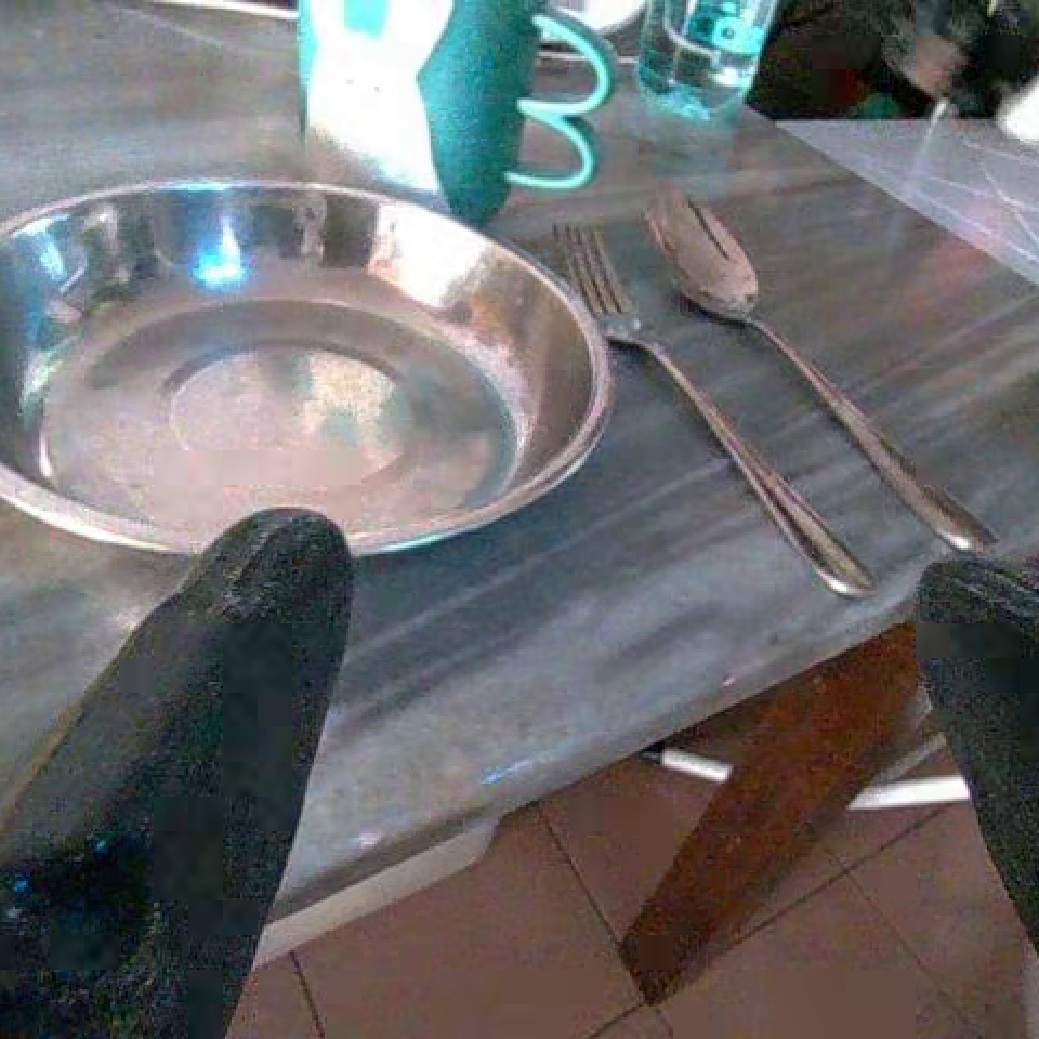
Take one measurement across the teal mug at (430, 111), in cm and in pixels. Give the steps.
Actual size ≈ 9.3 cm
Edges: (301, 111), (592, 111)
Size in pixels = 592 - 301 = 291 px
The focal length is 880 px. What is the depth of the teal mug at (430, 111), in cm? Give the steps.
Depth = focal length · actual size / size in pixels = 880 · 9.3 / 291 = 28.1 cm
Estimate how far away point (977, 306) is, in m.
0.372
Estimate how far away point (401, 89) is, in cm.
26.2
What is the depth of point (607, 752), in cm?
18.2
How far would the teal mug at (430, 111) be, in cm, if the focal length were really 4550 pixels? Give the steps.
Depth = focal length · actual size / size in pixels = 4550 · 9.3 / 291 = 145.4 cm
